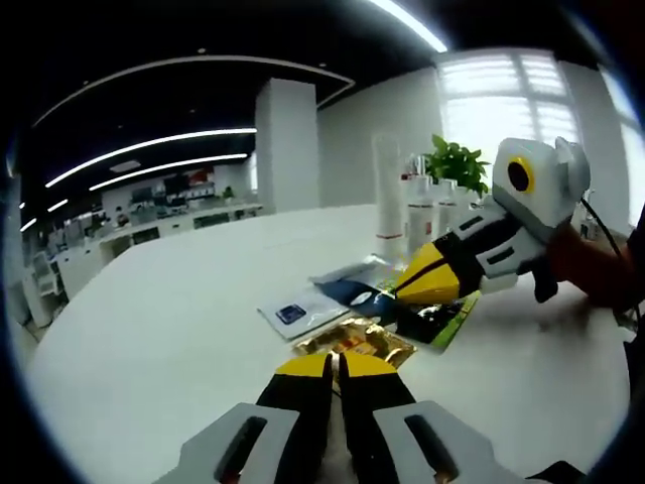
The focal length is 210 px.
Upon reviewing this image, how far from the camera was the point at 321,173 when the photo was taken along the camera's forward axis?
3.985 metres

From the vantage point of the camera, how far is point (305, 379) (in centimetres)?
7.3

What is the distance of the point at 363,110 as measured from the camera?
280.4cm

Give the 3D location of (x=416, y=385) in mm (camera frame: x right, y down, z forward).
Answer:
(51, 79, 105)

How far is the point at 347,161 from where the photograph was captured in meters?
3.376

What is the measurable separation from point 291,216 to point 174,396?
2.736ft

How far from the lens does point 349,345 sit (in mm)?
144

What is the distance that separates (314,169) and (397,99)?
1594mm

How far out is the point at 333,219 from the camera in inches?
28.74

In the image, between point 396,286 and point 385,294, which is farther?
point 385,294

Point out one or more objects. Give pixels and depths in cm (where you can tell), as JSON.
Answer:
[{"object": "green potted plant", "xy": [456, 162], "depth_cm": 78.5}, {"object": "tall white tube", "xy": [389, 192], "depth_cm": 29.0}, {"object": "white table", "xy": [150, 323]}, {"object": "blue square", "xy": [299, 312], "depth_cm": 19.1}, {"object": "gold foil sachet", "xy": [355, 341], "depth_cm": 14.8}]

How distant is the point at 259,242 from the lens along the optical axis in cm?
46.0

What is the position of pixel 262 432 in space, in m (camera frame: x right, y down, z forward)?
(-0.020, 0.050, 0.043)

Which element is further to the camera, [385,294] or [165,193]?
[165,193]

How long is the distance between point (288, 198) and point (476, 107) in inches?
104.00

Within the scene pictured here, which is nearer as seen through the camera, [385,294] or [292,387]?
[292,387]

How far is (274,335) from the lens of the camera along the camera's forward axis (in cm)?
16.1

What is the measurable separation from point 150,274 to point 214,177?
5.174m
